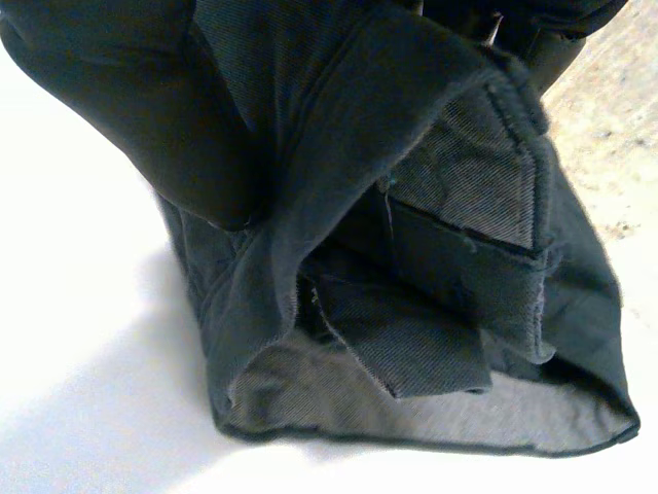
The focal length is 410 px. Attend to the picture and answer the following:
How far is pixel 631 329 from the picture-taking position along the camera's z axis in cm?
51.2

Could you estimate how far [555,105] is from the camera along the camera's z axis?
0.605 m

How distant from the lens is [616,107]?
560 mm

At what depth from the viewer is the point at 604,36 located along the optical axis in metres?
0.560

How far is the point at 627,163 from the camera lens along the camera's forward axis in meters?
0.559

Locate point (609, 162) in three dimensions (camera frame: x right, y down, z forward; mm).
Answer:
(404, -116, 571)

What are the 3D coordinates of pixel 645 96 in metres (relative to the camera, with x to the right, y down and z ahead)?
(0.430, -0.198, 0.539)

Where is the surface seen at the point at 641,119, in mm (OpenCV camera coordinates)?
(428, -168, 544)

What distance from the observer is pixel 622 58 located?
1.805ft

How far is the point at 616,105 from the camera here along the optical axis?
22.02 inches

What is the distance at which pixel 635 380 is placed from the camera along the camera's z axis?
37.2 cm

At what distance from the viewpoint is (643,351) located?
0.464m
